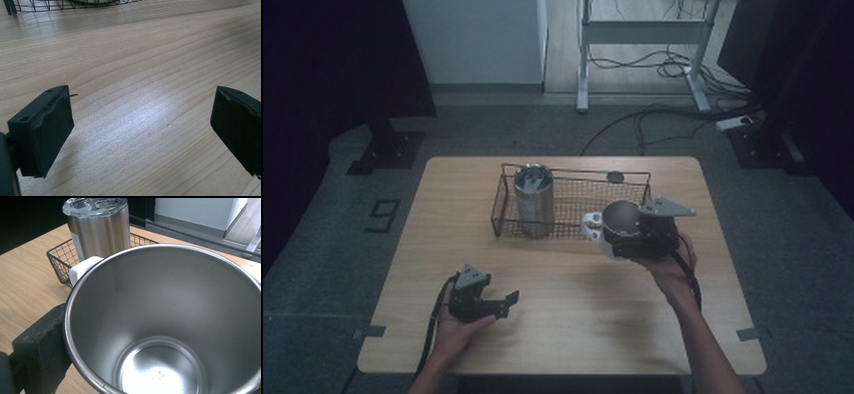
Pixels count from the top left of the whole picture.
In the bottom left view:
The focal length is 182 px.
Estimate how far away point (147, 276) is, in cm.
10.0
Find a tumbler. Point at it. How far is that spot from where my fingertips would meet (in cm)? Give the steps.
Where the fingertips would meet: at (160, 308), depth ≈ 11.2 cm
Tumbler: at (97, 226), depth ≈ 23.2 cm
Forward = object depth − fingertip depth = 23.2 − 11.2 = 12.0 cm
Right of the fingertips ≈ -7.2 cm
Down from the fingertips ≈ -9.8 cm
Distance = √(forward² + right² + down²) = √(12.0² + (-7.2)² + (-9.8)²) = 17.1 cm
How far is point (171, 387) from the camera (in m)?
0.098
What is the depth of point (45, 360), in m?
0.060
